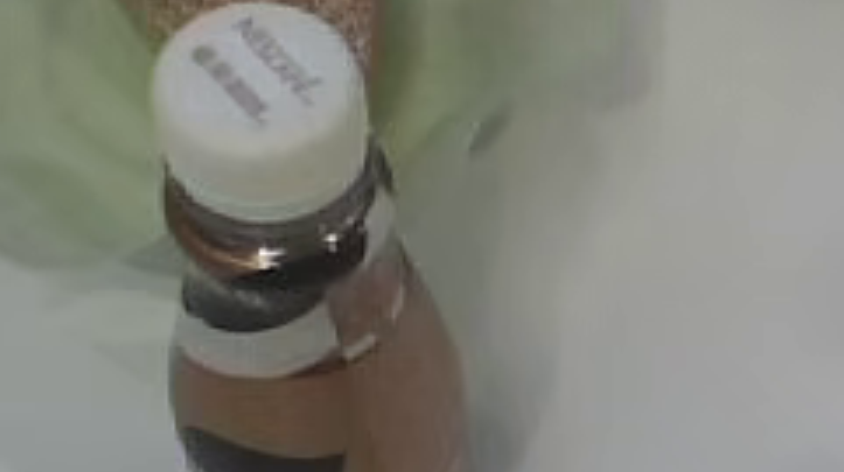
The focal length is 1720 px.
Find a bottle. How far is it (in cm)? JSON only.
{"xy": [313, 365], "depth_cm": 30.4}
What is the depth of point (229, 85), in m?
0.263
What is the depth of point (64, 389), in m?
0.420
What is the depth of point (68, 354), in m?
0.424
